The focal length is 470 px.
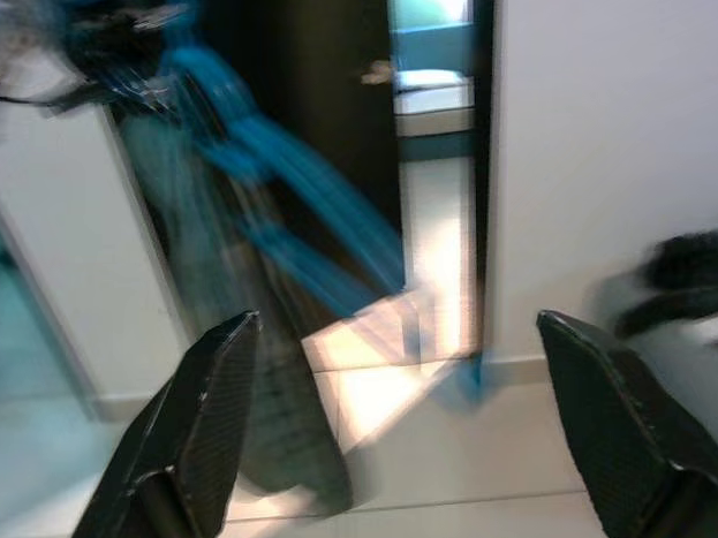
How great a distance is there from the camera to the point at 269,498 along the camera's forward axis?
3.501 feet

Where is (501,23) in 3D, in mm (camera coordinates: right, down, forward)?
(280, -482, 906)

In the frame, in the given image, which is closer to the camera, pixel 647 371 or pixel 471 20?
pixel 647 371

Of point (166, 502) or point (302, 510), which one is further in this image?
point (302, 510)

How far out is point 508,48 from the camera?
3.007ft

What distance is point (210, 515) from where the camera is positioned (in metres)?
0.078

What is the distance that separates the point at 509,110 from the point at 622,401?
0.985 meters

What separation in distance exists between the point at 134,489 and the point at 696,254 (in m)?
1.121

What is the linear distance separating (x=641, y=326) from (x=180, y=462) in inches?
42.19

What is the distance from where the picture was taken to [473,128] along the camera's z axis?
1037 mm

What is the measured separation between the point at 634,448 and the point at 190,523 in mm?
71

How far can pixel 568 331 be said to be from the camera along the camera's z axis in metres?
0.100

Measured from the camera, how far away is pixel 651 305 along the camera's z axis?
95.2cm

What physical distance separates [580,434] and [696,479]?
0.085ft

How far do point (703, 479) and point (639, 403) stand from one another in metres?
0.013

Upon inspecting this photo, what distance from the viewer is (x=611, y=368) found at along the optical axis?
0.084 m

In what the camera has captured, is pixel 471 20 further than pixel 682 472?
Yes

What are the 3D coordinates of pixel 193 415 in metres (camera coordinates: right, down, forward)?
(-0.027, 0.024, 0.077)

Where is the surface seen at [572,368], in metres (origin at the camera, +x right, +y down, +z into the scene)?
(0.044, 0.020, 0.097)

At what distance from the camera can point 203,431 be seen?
3.08 inches

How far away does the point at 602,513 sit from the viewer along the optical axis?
3.34 inches
